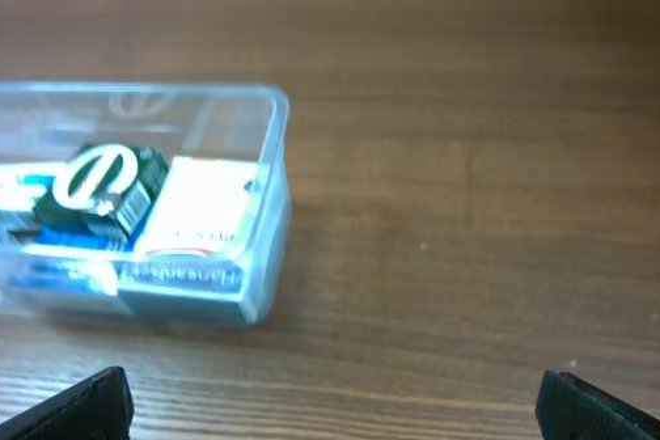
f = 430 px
The fingertips will meet the container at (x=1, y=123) after a gripper-frame move of 251 mm left, 17 mm up and 237 mm forward.
